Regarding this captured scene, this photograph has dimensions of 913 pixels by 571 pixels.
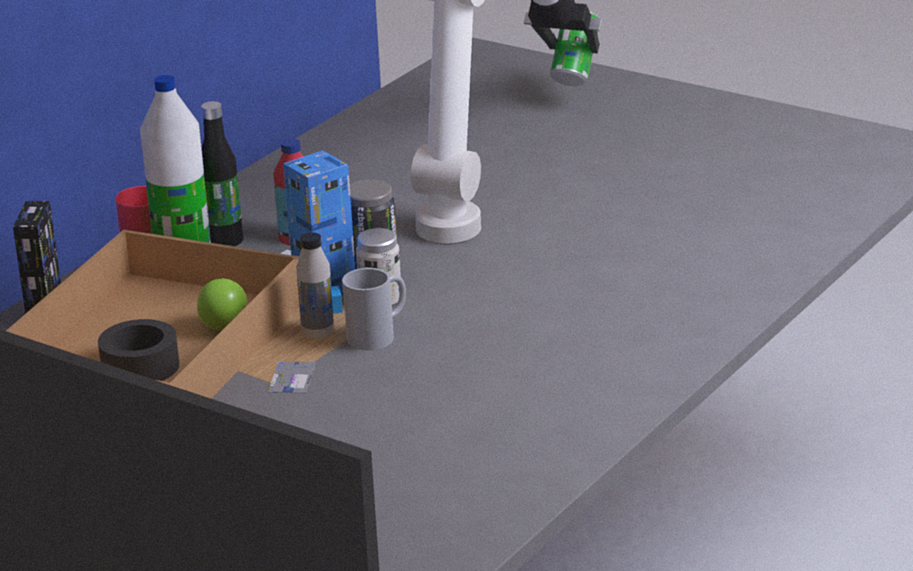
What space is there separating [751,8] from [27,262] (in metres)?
3.565

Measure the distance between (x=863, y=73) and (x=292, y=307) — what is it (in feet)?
9.942

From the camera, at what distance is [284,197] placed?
11.972 ft

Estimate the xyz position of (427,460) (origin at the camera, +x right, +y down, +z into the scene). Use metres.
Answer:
(-0.038, 0.230, 3.108)

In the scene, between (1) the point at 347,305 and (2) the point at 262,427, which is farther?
(1) the point at 347,305

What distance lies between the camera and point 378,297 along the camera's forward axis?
334.3 centimetres

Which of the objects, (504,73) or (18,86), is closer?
(18,86)

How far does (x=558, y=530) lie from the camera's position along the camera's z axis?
9.813ft

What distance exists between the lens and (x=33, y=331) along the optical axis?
3373 millimetres

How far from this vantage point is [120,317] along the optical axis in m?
3.493

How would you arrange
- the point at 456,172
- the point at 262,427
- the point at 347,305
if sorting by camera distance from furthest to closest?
the point at 456,172
the point at 347,305
the point at 262,427

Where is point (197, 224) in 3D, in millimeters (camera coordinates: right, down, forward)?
(-394, -93, 3577)

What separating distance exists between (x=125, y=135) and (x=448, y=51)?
0.717 metres

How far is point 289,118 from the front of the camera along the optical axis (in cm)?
440.5

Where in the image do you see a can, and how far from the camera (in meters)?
(571, 58), 4.035 meters

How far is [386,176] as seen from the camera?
3.899 meters

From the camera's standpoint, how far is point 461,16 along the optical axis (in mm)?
3564

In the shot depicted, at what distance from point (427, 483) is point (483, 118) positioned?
117.5cm
